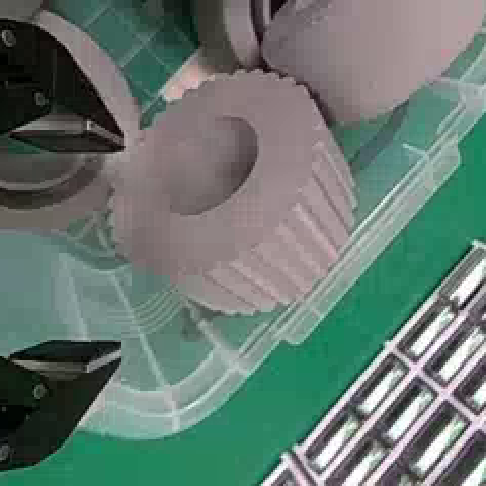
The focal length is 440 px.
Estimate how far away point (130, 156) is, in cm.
20.9
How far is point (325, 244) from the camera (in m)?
0.187
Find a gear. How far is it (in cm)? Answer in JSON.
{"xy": [233, 201], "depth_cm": 17.5}
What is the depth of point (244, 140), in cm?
19.8
